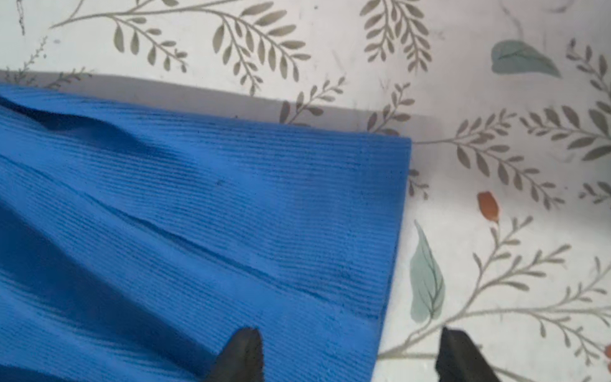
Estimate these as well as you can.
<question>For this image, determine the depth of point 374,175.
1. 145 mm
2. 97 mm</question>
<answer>1</answer>
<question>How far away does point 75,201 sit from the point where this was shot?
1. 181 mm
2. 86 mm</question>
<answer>1</answer>
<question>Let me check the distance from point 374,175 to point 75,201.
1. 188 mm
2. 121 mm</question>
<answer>2</answer>
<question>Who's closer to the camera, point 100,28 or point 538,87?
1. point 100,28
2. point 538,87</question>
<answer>2</answer>
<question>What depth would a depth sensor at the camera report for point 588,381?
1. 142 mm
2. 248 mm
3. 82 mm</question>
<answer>1</answer>
